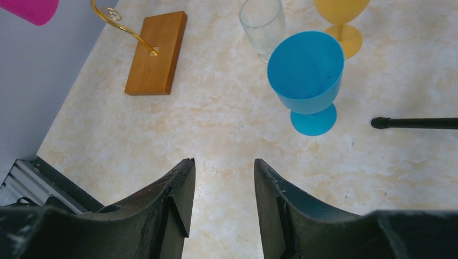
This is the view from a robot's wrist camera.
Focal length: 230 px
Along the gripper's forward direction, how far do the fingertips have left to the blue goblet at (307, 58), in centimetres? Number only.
17.9
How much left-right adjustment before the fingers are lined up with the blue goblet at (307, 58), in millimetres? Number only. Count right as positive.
103
